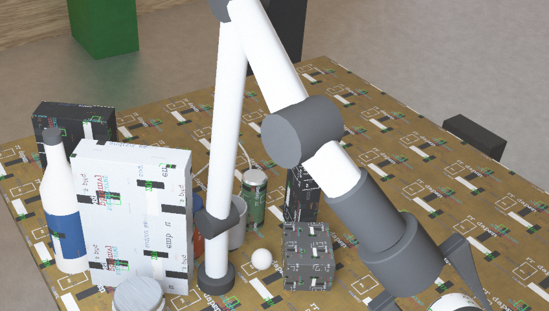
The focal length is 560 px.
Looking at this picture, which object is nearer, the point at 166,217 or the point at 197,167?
the point at 166,217

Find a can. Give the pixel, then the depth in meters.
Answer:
(254, 197), 1.138 meters

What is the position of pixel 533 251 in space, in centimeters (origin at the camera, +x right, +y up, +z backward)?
(56.1, -20.7, -121.0)

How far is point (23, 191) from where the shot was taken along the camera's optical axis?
1248 millimetres

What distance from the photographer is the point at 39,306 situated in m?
1.80

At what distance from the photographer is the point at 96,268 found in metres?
1.02

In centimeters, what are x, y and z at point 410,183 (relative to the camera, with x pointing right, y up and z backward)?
(33.4, -6.8, -137.4)

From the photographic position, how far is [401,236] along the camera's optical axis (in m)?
0.56

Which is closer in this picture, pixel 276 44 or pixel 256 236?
pixel 276 44

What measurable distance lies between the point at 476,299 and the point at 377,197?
662 mm

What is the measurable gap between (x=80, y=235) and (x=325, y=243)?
18.07 inches

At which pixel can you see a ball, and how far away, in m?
[261, 259], 1.084 m

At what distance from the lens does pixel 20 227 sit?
1159 mm

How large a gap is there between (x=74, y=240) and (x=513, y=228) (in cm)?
94.1

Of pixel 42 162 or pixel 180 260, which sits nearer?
pixel 180 260

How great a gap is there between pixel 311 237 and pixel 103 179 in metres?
0.42

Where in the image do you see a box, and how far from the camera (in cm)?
(136, 212), 93.3 cm

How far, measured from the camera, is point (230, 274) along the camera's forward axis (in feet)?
3.44

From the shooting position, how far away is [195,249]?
1096 mm

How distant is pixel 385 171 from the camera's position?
55.35 inches
